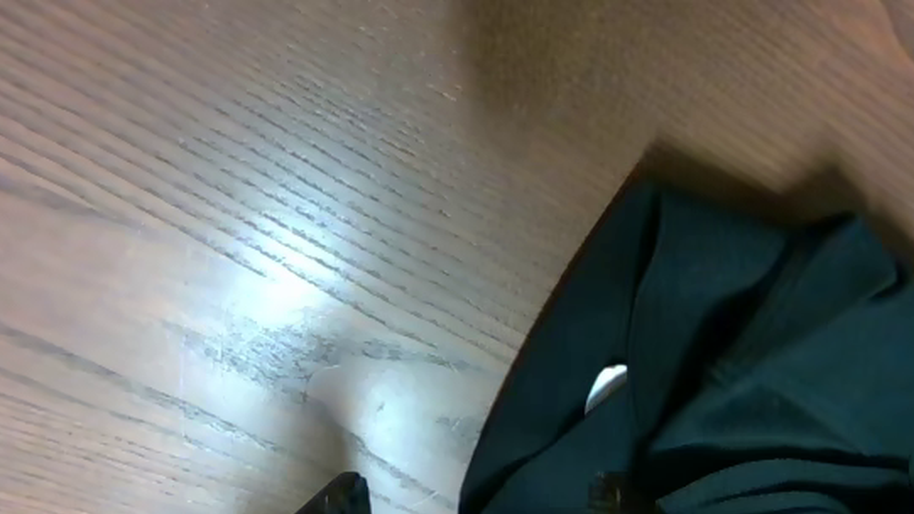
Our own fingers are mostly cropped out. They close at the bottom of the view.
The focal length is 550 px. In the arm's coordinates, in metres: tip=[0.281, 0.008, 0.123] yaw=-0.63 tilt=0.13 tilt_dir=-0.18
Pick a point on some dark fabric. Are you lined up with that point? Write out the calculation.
Dark fabric: pixel (811, 404)
Where the gripper would land: (439, 259)
Offset right in the image: about 0.158 m
Offset up in the image: about -0.062 m
Image right, in the arm's axes = (cos(yaw), sin(yaw)) = (cos(-0.63), sin(-0.63)) = (0.808, -0.589)
Image up, in the arm's axes = (-sin(yaw), cos(yaw)) = (0.589, 0.808)
Move = offset right * image right + offset up * image up = 0.158 * (0.808, -0.589) + (-0.062) * (0.589, 0.808) = (0.091, -0.143) m
Goal = tip + move = (0.281, 0.008) + (0.091, -0.143) = (0.372, -0.135) m
Length of the move = sqrt(0.091^2 + (-0.143)^2) = 0.169 m
Lined up (within 0.02 m)? 0.169 >= 0.02, so no
